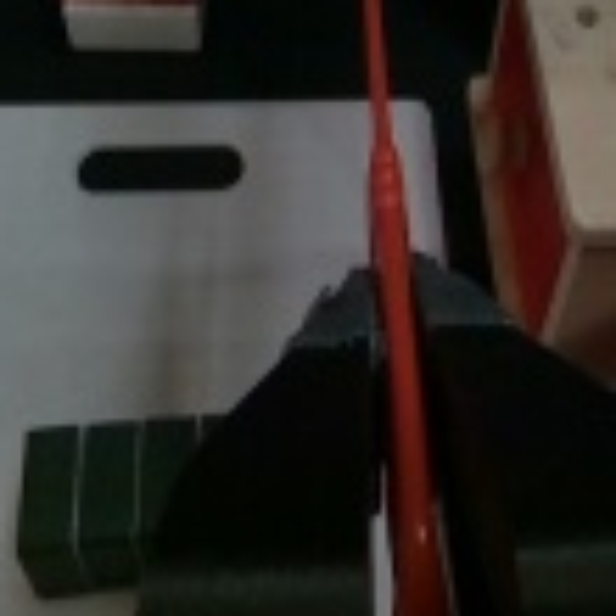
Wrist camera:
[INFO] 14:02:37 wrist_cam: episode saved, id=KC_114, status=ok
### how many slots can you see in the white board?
There is one slot in the white board.

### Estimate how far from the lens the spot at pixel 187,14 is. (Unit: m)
0.452 m.

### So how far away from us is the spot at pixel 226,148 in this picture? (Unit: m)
0.441 m.

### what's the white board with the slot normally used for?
It's normally used as a surface for cutting food on.

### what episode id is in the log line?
The episode id is KC_114.

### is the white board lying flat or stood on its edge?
Lying flat

